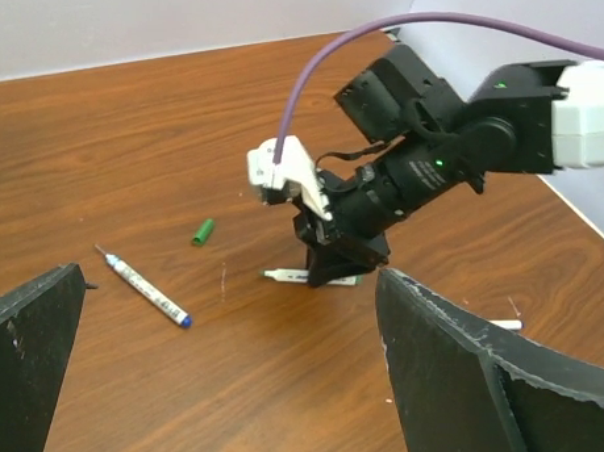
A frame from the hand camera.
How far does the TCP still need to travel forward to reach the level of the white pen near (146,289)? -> About 18 cm.
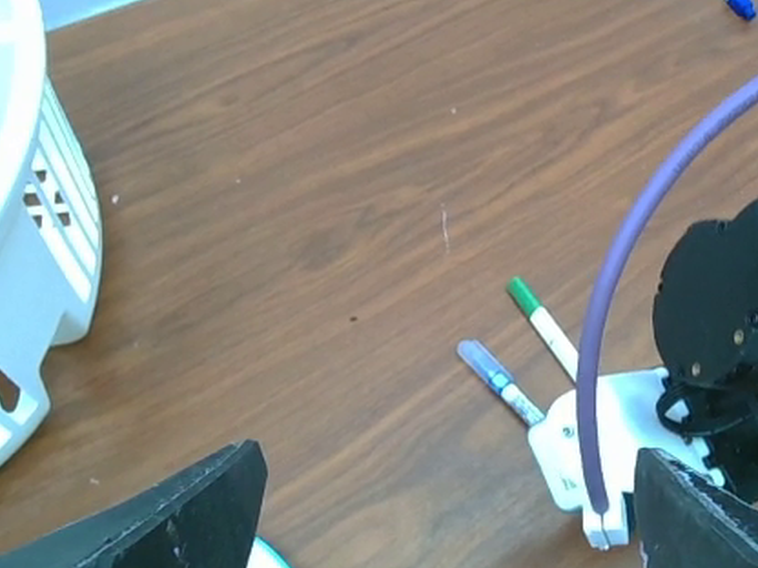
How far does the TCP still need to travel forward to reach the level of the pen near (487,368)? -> About 21 cm.
